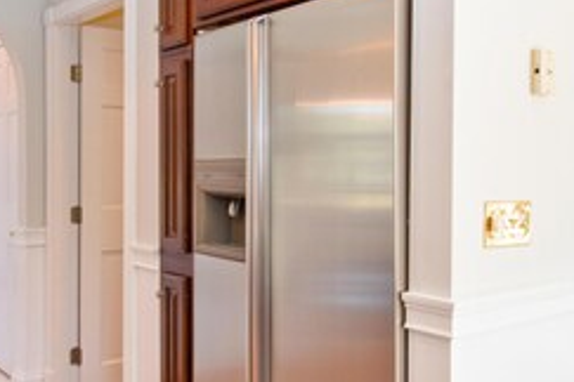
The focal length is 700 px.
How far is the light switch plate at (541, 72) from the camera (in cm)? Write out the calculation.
Endpoints: (541, 48), (541, 96)
Physical span ≈ 12.7 cm
Span in the image = 96 - 48 = 48 px
Distance from the camera = focal length · physical span / span in the image = 700 · 12.7 / 48 = 185.2 cm
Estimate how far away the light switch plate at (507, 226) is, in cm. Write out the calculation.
Endpoints: (483, 223), (532, 223)
Physical span ≈ 12.5 cm
Span in the image = 532 - 483 = 49 px
Distance from the camera = focal length · physical span / span in the image = 700 · 12.5 / 49 = 178.6 cm
